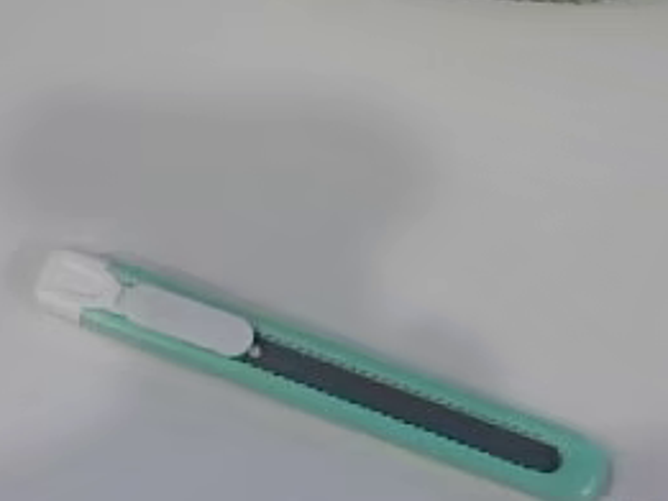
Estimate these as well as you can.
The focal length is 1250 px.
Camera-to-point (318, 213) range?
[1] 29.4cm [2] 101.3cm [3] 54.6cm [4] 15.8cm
1
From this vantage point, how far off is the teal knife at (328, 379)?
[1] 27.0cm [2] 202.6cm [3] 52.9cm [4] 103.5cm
1
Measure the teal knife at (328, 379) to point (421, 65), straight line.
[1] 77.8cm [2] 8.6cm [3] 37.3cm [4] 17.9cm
2
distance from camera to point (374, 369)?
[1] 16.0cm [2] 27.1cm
2
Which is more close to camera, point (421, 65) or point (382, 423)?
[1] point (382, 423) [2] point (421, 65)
1
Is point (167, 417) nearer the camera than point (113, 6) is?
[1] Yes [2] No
1
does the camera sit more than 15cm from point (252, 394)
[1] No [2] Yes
2
